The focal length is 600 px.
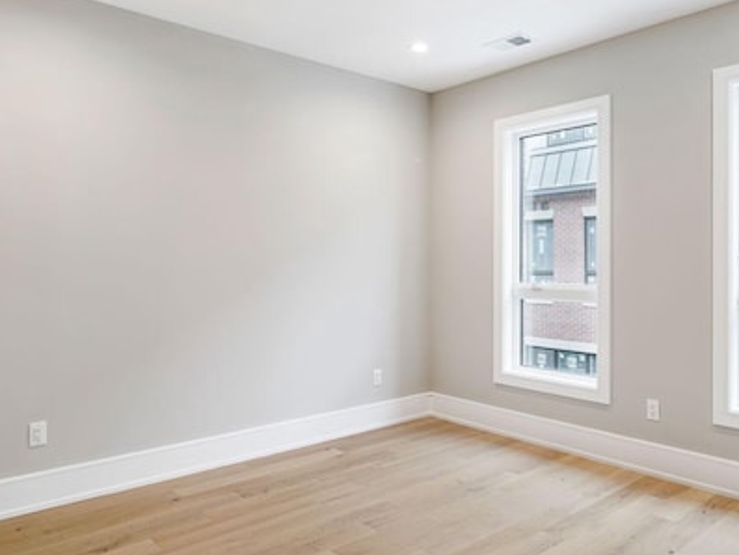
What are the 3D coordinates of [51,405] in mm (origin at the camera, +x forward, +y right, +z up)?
(3268, -1646, -664)

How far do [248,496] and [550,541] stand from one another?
1.61 meters

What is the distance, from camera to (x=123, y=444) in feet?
11.5

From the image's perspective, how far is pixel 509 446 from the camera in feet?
13.5

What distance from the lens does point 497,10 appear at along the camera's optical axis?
10.9ft

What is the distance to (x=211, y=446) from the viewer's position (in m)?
3.81

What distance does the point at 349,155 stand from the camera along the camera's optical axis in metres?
4.46

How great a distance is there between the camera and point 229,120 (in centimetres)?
387

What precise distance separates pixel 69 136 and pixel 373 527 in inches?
101

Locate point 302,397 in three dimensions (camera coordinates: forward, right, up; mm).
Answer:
(4230, -454, -836)

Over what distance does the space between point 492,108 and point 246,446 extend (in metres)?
2.98

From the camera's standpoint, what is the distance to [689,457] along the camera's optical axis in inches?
130

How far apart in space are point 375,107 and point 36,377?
2891 millimetres

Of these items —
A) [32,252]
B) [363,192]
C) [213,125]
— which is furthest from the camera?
[363,192]

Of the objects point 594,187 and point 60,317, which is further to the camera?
point 594,187

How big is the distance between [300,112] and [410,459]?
2459mm

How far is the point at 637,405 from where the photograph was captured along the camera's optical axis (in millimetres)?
3560

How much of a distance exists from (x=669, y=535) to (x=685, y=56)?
2581 mm

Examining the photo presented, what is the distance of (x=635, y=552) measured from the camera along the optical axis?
256cm

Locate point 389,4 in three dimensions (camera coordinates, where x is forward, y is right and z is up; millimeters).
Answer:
(3297, 121, 1509)

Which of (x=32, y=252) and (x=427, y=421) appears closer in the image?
(x=32, y=252)

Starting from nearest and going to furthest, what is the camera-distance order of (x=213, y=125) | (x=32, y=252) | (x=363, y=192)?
(x=32, y=252), (x=213, y=125), (x=363, y=192)

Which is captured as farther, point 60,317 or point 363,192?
point 363,192
